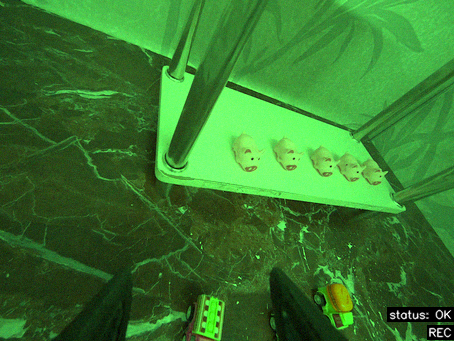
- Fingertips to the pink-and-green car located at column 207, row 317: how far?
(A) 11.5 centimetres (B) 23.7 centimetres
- A
